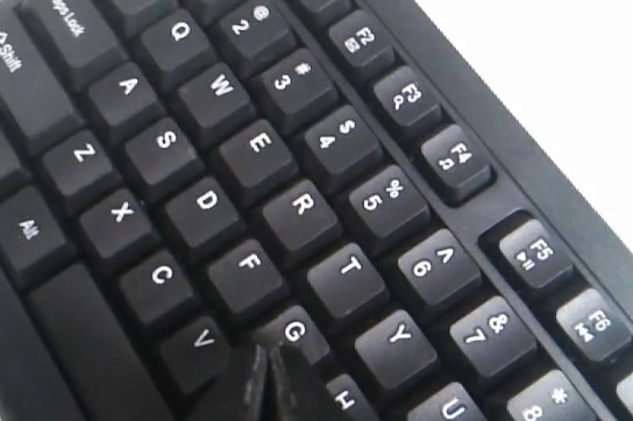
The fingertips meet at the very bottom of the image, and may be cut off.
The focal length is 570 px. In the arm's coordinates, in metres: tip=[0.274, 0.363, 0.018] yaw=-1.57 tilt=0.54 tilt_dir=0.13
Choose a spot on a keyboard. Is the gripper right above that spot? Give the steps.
Keyboard: at (239, 175)
Going straight down, the gripper lands at: (268, 412)
Gap right in the picture ≈ -0.008 m
Gap up in the picture ≈ 0.056 m
Picture right, in the arm's axes = (cos(yaw), sin(yaw)) = (cos(-1.57), sin(-1.57)) = (0.001, -1.000)
Picture up, in the arm's axes = (-sin(yaw), cos(yaw)) = (1.000, 0.001)
Move = gap right * picture right + gap up * picture up = -0.008 * (0.001, -1.000) + 0.056 * (1.000, 0.001) = (0.056, 0.008) m
Goal = tip + move = (0.274, 0.363) + (0.056, 0.008) = (0.330, 0.371) m
Length of the move = sqrt(0.056^2 + 0.008^2) = 0.057 m
Lined up (within 0.02 m)? 0.057 >= 0.02, so no
